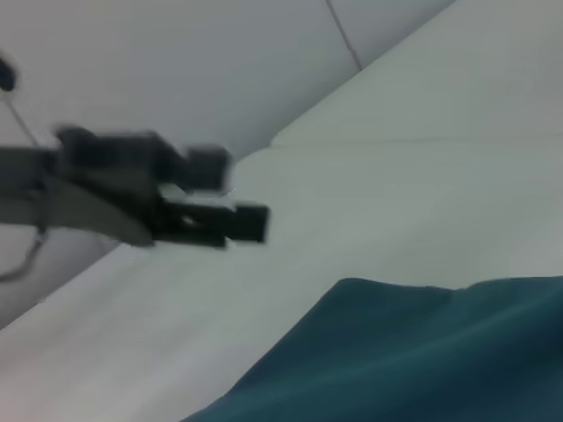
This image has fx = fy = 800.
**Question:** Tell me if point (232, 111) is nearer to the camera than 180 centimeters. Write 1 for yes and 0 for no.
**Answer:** 1

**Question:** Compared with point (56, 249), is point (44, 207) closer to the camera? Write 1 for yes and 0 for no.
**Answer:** 1

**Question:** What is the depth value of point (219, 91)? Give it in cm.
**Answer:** Estimated at 96.2 centimeters.

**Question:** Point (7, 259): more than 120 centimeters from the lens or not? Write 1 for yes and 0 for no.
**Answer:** 0

